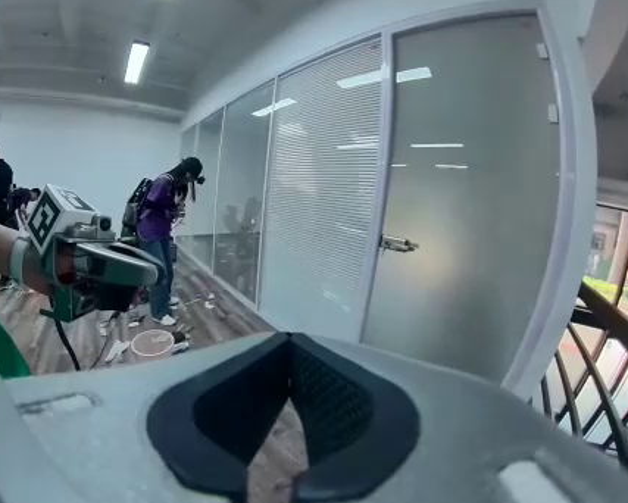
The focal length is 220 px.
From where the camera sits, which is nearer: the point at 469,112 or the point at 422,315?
the point at 469,112

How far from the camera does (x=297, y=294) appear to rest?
5.753 feet

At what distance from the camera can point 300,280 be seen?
1.715 m

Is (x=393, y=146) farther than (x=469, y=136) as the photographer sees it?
Yes

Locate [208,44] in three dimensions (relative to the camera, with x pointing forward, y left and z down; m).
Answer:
(2.282, 1.548, -3.080)

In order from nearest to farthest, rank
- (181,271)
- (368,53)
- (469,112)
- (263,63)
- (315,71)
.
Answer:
(469,112)
(368,53)
(315,71)
(263,63)
(181,271)

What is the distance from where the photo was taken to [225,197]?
93.56 inches

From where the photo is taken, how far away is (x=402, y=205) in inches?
46.20

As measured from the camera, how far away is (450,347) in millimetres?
1069

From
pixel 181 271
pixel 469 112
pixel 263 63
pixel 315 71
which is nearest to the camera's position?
pixel 469 112

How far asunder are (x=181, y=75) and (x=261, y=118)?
2903 mm

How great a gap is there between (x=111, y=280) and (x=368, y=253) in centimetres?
123.5

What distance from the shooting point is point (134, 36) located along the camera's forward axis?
1709 millimetres

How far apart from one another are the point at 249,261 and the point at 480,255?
1867 mm

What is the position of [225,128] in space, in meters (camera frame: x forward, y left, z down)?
(2.271, 1.038, -1.447)

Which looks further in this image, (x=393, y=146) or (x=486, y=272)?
(x=393, y=146)

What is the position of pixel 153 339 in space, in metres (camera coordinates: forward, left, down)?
(1.208, 1.008, 0.596)

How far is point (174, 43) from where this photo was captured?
6.904ft

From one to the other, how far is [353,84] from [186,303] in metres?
2.404

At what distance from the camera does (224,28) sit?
2004 millimetres

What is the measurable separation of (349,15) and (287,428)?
2.754 metres

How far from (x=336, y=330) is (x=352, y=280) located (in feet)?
1.299

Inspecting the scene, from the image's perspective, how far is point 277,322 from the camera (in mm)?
1965
